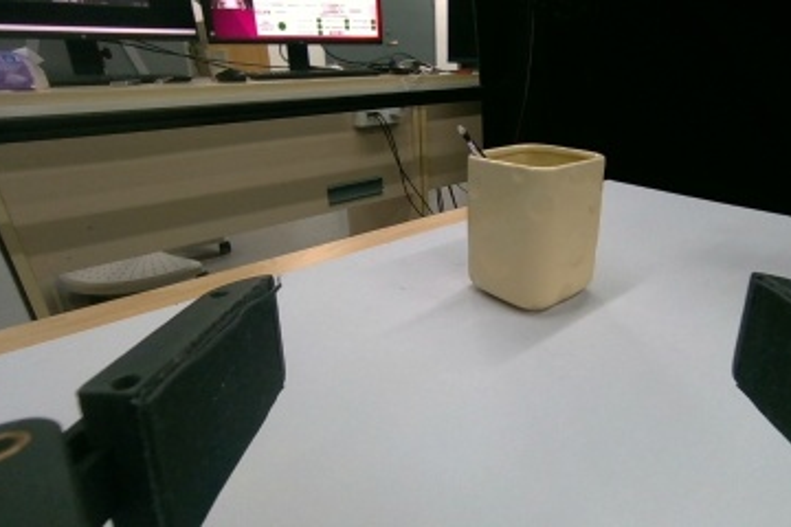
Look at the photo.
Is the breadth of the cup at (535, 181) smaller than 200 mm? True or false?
true
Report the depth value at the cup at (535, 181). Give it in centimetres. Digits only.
31.2
